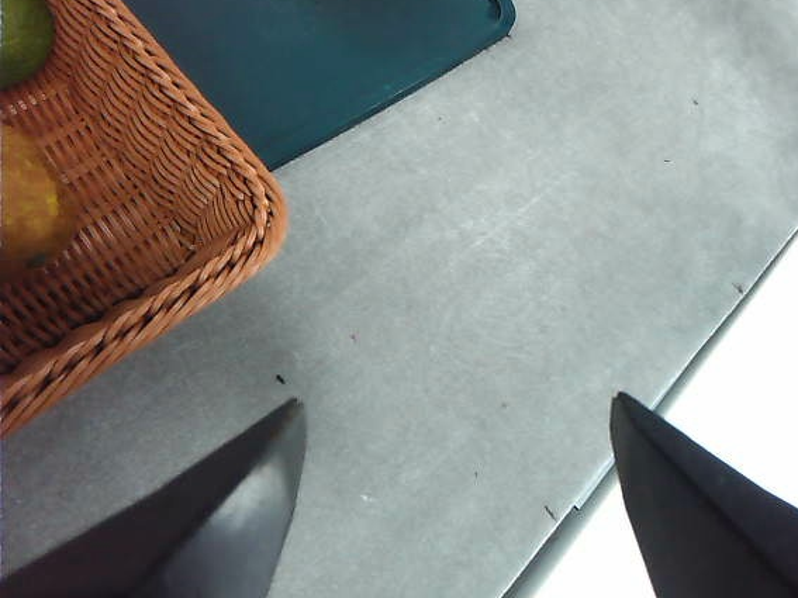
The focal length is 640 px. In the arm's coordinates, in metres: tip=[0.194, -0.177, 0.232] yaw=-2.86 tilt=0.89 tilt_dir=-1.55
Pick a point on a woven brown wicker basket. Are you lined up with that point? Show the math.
Woven brown wicker basket: at (179, 207)
Spot straight below the gripper: (330, 531)
Error right in the image ≈ -0.092 m
Error up in the image ≈ 0.144 m
Image right, in the arm's axes = (cos(yaw), sin(yaw)) = (cos(-2.86), sin(-2.86)) = (-0.961, -0.278)
Image up, in the arm's axes = (-sin(yaw), cos(yaw)) = (0.278, -0.961)
Move = error right × image right + error up × image up = -0.092 × (-0.961, -0.278) + 0.144 × (0.278, -0.961) = (0.128, -0.113) m
New position = tip + move = (0.194, -0.177) + (0.128, -0.113) = (0.322, -0.290) m
Length of the move = √(0.128² + (-0.113)²) = 0.171 m
Lined up (within 0.02 m)? 0.171 ≥ 0.02, so no
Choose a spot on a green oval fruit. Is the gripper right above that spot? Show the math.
Green oval fruit: at (26, 20)
Spot straight below the gripper: (330, 531)
Error right in the image ≈ -0.164 m
Error up in the image ≈ 0.203 m
Image right, in the arm's axes = (cos(yaw), sin(yaw)) = (cos(-2.86), sin(-2.86)) = (-0.961, -0.278)
Image up, in the arm's axes = (-sin(yaw), cos(yaw)) = (0.278, -0.961)
Move = error right × image right + error up × image up = -0.164 × (-0.961, -0.278) + 0.203 × (0.278, -0.961) = (0.214, -0.149) m
New position = tip + move = (0.194, -0.177) + (0.214, -0.149) = (0.408, -0.326) m
Length of the move = √(0.214² + (-0.149)²) = 0.261 m
Lined up (within 0.02 m)? 0.261 ≥ 0.02, so no
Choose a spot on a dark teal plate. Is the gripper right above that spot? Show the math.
Dark teal plate: at (304, 27)
Spot straight below the gripper: (330, 531)
Error right in the image ≈ -0.045 m
Error up in the image ≈ 0.290 m
Image right, in the arm's axes = (cos(yaw), sin(yaw)) = (cos(-2.86), sin(-2.86)) = (-0.961, -0.278)
Image up, in the arm's axes = (-sin(yaw), cos(yaw)) = (0.278, -0.961)
Move = error right × image right + error up × image up = -0.045 × (-0.961, -0.278) + 0.290 × (0.278, -0.961) = (0.124, -0.266) m
New position = tip + move = (0.194, -0.177) + (0.124, -0.266) = (0.318, -0.443) m
Length of the move = √(0.124² + (-0.266)²) = 0.293 m
Lined up (within 0.02 m)? 0.293 ≥ 0.02, so no
